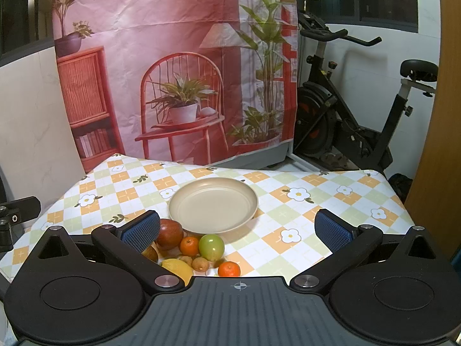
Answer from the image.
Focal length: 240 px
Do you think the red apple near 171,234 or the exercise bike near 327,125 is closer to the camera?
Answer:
The closer one is the red apple.
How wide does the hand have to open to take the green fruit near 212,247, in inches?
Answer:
It measures about 1.8 in.
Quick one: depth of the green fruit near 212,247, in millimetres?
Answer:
It's 382 mm away.
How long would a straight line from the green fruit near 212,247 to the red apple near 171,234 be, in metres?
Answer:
Somewhere around 0.078 m.
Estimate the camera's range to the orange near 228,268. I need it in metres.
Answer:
About 0.352 m.
